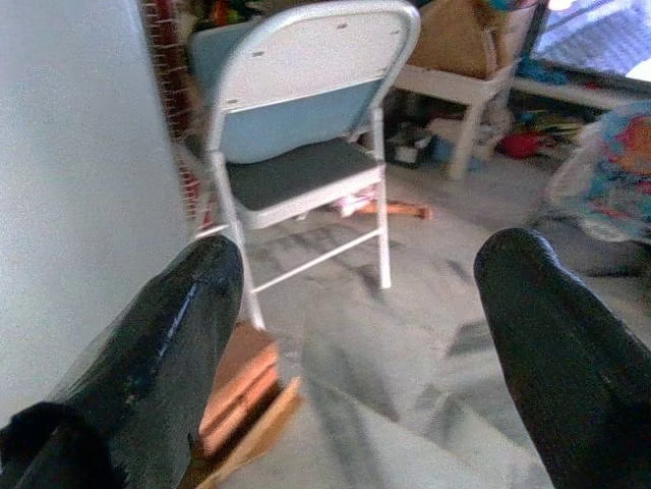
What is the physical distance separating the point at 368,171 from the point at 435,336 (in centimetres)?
45.4

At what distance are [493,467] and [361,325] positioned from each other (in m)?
0.42

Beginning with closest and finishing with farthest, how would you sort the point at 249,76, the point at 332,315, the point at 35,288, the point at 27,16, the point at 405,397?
the point at 27,16, the point at 35,288, the point at 249,76, the point at 405,397, the point at 332,315

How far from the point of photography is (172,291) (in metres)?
0.07

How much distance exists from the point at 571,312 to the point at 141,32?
0.51 metres

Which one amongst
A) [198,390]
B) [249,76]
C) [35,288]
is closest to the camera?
[198,390]

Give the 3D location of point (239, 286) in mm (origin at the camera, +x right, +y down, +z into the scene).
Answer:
(-21, 11, 101)

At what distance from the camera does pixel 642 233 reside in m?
1.12

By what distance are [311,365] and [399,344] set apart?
0.22m

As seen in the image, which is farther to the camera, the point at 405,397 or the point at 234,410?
the point at 405,397

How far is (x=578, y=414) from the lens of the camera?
0.215 feet

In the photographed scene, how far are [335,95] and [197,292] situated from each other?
82.5 centimetres

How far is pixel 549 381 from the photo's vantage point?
0.07 meters

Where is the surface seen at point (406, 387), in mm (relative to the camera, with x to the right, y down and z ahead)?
(184, 331, 935)

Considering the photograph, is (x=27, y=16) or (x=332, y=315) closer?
(x=27, y=16)

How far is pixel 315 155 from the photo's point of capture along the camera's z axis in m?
0.95

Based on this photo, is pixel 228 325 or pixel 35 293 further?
pixel 35 293

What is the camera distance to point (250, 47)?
58.7 cm

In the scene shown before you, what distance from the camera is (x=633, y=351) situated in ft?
0.20

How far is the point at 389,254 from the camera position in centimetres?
128.7

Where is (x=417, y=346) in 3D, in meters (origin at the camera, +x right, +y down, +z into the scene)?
(0.228, 0.260, 1.021)

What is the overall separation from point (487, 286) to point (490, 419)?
0.93 metres

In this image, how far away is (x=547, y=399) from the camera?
73mm
